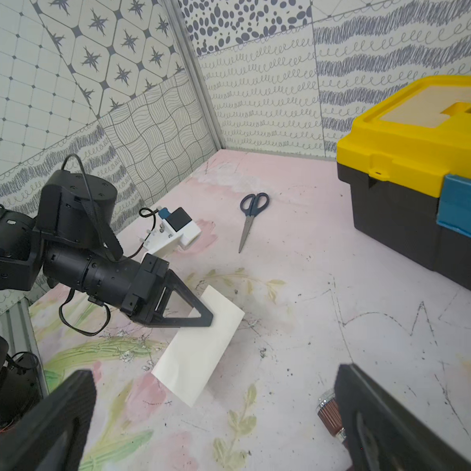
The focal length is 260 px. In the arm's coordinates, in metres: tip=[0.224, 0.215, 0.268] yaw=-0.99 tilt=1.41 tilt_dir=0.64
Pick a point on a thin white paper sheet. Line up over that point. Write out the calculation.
Thin white paper sheet: pixel (197, 350)
Spot straight below the gripper: below the picture
Gap right in the picture ≈ -0.082 m
Gap up in the picture ≈ 0.128 m
Picture right, in the arm's axes = (cos(yaw), sin(yaw)) = (cos(-0.99), sin(-0.99)) = (0.549, -0.836)
Picture up, in the arm's axes = (-sin(yaw), cos(yaw)) = (0.836, 0.549)
Move = gap right · picture right + gap up · picture up = -0.082 · (0.549, -0.836) + 0.128 · (0.836, 0.549) = (0.062, 0.139) m
Target = tip + move = (0.224, 0.215) + (0.062, 0.139) = (0.286, 0.354) m
Distance to move = √(0.062² + 0.139²) = 0.152 m
Lined up before the move (within 0.02 m)? 0.152 ≥ 0.02, so no
